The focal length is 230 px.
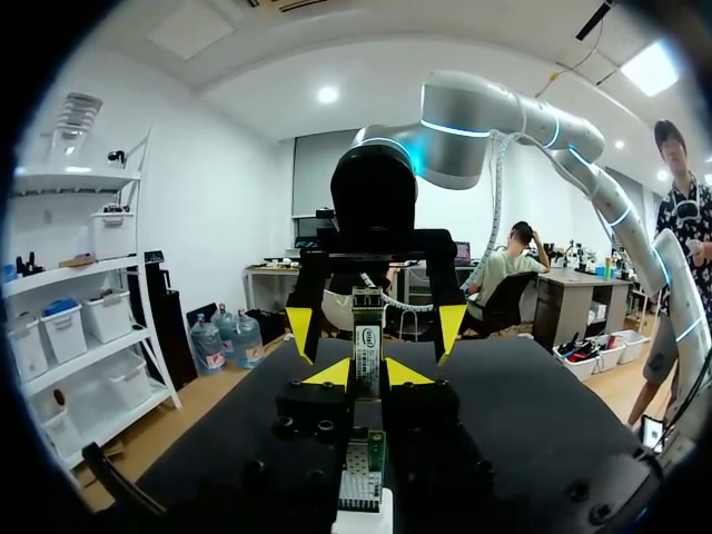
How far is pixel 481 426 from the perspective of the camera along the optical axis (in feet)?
0.856

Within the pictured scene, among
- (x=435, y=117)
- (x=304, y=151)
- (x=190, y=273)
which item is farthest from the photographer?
(x=304, y=151)

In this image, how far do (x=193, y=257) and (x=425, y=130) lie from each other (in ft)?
7.513

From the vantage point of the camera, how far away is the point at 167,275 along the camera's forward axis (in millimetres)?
1333

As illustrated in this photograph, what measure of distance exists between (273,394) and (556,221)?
11.587 feet

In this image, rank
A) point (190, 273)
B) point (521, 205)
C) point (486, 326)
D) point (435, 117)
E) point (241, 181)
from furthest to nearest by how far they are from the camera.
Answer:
point (521, 205) → point (241, 181) → point (190, 273) → point (486, 326) → point (435, 117)

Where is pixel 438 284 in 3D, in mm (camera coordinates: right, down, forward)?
(53, 9, 167)

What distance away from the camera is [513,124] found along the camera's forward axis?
0.231 metres

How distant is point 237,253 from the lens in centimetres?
240.9

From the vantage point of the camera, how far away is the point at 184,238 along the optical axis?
5.387 ft

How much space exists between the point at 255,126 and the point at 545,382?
3.392m

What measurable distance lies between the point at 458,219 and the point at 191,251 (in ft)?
10.112

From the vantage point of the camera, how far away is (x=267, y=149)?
2.730 m

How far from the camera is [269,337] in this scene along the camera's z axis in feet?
7.446

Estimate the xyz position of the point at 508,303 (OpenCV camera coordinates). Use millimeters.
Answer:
(1087, 239, 1549)

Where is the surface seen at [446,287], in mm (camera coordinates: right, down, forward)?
(57, 11, 162)

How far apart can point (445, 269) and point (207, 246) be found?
2444 mm

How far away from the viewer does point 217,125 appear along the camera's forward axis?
1758mm

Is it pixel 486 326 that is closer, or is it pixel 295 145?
pixel 486 326

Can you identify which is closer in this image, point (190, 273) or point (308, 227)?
point (190, 273)

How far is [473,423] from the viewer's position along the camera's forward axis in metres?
0.272

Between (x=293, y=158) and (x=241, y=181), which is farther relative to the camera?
(x=293, y=158)

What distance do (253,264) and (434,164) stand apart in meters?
2.868
